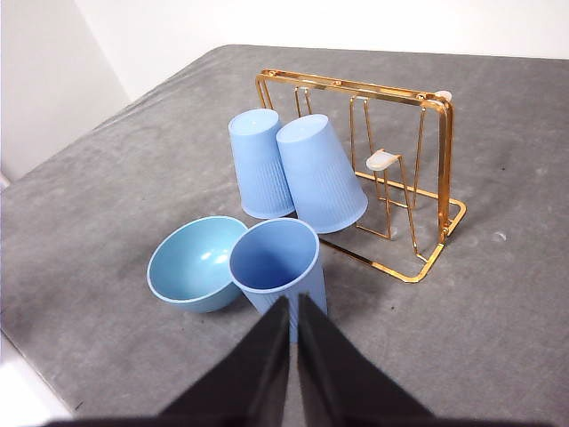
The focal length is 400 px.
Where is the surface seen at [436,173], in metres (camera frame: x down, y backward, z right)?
(-0.051, -0.517, 0.187)

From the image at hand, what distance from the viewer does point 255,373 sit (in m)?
0.079

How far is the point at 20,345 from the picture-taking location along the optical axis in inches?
19.19

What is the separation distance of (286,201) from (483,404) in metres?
0.269

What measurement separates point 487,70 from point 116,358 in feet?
2.209

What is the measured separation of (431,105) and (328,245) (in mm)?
203

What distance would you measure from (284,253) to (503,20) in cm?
55.2

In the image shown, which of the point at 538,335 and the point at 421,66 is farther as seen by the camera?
the point at 421,66

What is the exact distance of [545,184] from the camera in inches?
17.99

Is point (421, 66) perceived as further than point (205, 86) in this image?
No

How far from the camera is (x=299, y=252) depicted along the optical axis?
36.9 cm

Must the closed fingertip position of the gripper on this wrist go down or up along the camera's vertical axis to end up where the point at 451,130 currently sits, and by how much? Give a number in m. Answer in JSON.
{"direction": "up", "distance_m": 0.100}

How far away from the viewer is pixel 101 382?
0.421m

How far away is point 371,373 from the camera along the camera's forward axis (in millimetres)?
79

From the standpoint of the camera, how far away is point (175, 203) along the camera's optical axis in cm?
61.8

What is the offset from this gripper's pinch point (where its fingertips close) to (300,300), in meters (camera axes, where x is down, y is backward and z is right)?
(-0.004, 0.007, 0.001)

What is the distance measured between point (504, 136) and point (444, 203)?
0.689 feet

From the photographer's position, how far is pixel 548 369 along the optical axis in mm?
323

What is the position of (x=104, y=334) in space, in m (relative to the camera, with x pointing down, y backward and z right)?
(0.142, -0.467, -0.217)

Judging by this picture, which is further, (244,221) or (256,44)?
(256,44)

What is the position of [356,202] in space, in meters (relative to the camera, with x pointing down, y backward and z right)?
(-0.011, -0.426, 0.069)

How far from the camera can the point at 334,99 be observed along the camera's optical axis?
2.341 ft

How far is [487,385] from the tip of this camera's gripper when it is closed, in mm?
280

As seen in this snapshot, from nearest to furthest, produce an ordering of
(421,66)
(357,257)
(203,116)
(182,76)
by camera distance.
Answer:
(357,257)
(421,66)
(203,116)
(182,76)

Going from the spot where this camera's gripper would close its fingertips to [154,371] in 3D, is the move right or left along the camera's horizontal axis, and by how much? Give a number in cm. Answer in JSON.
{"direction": "left", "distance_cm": 14.2}

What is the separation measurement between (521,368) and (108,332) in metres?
0.423

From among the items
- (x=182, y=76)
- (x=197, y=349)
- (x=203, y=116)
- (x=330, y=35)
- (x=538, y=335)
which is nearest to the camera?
(x=538, y=335)
